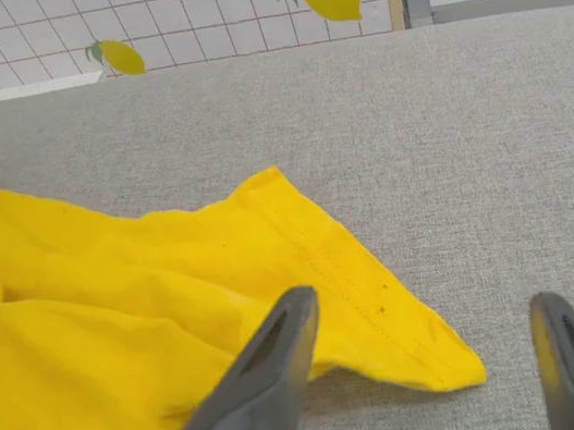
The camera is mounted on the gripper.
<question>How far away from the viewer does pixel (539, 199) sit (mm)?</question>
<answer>around 201 millimetres</answer>
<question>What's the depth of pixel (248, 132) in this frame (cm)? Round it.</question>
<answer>around 29 centimetres</answer>
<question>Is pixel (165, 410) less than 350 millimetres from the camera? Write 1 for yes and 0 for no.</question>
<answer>1</answer>
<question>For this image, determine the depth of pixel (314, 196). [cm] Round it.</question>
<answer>around 23 centimetres</answer>
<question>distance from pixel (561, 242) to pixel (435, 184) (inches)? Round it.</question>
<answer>around 2 inches</answer>
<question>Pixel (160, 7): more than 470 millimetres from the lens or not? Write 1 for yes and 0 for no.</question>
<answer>1</answer>
